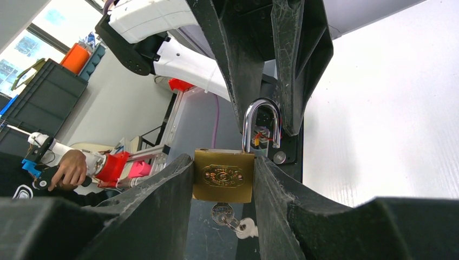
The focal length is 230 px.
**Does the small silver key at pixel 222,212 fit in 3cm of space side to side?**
yes

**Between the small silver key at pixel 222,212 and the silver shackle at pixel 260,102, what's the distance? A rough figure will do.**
roughly 8cm

